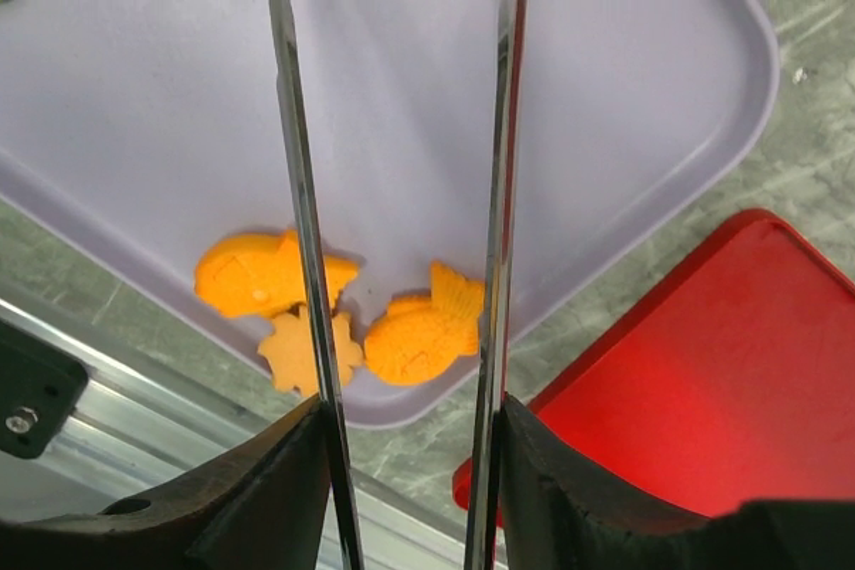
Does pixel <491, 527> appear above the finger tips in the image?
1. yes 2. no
2
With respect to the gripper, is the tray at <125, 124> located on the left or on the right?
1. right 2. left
2
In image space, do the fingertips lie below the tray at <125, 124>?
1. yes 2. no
1
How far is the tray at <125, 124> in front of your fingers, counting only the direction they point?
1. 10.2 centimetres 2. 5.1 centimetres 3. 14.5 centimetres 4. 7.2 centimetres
1
